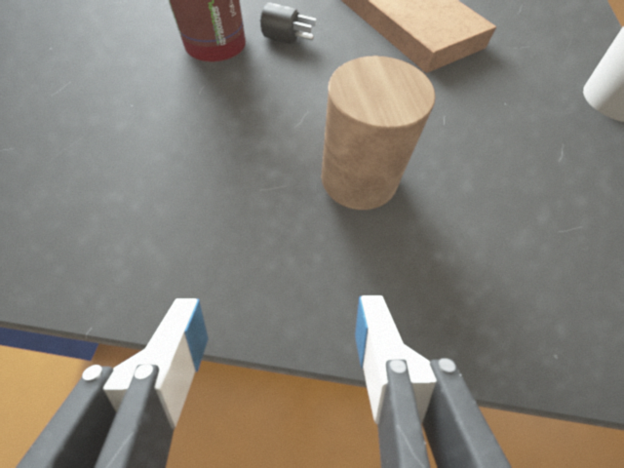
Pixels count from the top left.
Query: Distance of the plug @ (285, 23) from the lens?
Result: 30.1 cm.
Query: the depth at the box @ (426, 28)?
Result: 30.4 cm.
Query: Tell me by how much point (458, 109) is farther from the camera than point (98, 167).
Result: 4.0 cm.
Query: Is point (526, 241) or is point (456, 149) the farther one from the camera?
Result: Point (456, 149).
Query: closer to camera: point (173, 175) or the cylinder @ (372, 129)?
Result: The cylinder @ (372, 129).
Query: How far does point (580, 432) lie from the point of view of this shot?
Result: 71.1 cm.
